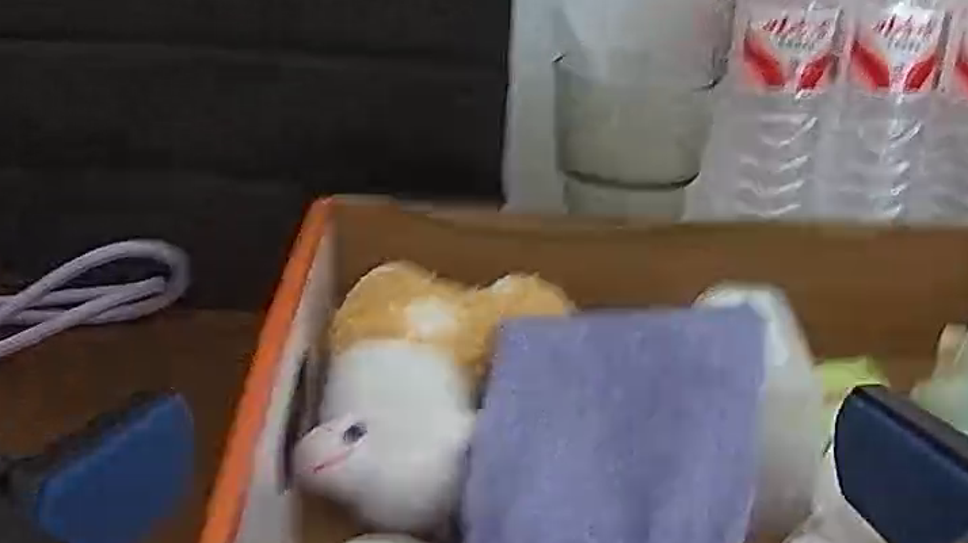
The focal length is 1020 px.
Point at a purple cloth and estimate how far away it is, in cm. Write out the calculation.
Position in the image: (613, 458)
Edges: (472, 446), (757, 455)
Size in the image = sqrt((757 - 472)^2 + (455 - 446)^2) = 285 px
Physical size ≈ 9.1 cm
Depth = focal length * physical size / size in the image = 1020 * 9.1 / 285 = 32.6 cm
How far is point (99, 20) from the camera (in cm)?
43.8
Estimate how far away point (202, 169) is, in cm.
46.1
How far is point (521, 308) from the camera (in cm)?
39.3
